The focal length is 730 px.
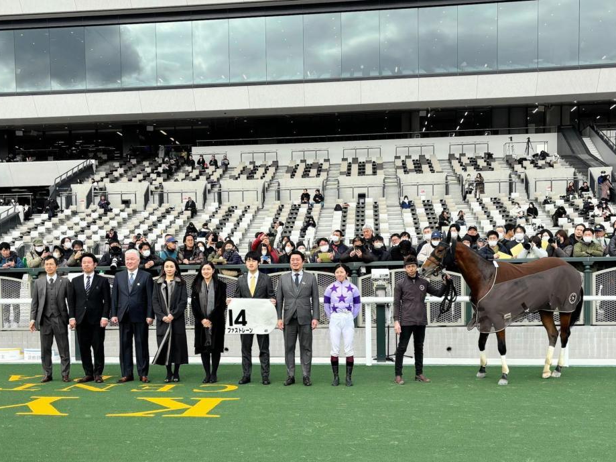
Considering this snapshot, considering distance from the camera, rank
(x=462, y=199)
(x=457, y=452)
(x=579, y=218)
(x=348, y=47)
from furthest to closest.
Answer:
(x=348, y=47) → (x=462, y=199) → (x=579, y=218) → (x=457, y=452)

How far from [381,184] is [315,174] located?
13.0 ft

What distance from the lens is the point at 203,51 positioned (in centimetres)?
3993

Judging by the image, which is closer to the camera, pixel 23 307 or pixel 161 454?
pixel 161 454

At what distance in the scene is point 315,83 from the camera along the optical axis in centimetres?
3938

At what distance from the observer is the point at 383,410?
319 inches

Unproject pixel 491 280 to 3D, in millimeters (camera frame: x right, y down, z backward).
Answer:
(2492, 673, -9869)

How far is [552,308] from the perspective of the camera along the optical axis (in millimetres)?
10219

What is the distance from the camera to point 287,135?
45773 millimetres

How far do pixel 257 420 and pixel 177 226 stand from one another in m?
22.3

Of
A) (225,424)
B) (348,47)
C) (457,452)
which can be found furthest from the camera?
(348,47)

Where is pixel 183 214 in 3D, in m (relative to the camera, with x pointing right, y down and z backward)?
(-5.32, -0.72, -31.10)

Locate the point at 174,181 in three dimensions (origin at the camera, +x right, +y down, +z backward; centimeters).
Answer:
(-696, -259, -3783)

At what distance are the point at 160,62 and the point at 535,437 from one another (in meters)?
36.8

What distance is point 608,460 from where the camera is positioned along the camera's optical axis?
19.6ft

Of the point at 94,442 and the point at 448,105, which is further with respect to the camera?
the point at 448,105

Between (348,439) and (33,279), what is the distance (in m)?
8.95

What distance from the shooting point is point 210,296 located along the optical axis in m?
10.3

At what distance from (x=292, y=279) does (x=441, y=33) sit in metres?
30.9

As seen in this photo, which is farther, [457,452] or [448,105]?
[448,105]

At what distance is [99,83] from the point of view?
40576 mm

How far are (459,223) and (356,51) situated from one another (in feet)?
60.6

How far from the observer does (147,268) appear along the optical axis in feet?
41.9
